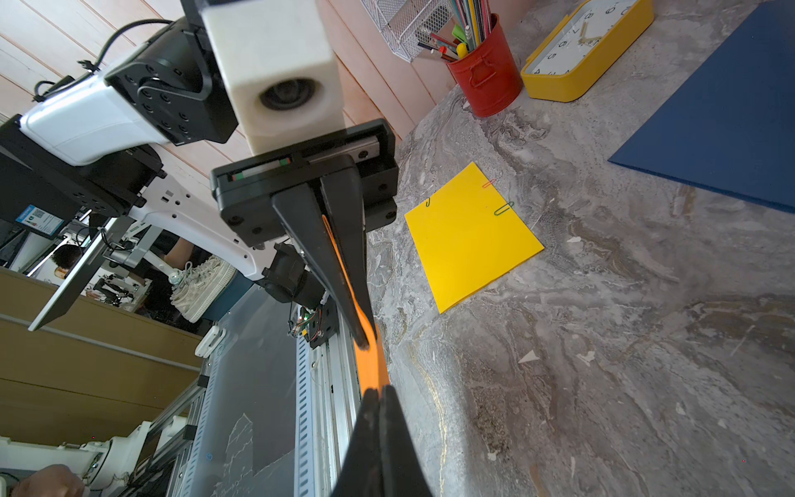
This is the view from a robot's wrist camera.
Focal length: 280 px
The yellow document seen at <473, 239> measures 6.0 inches across.
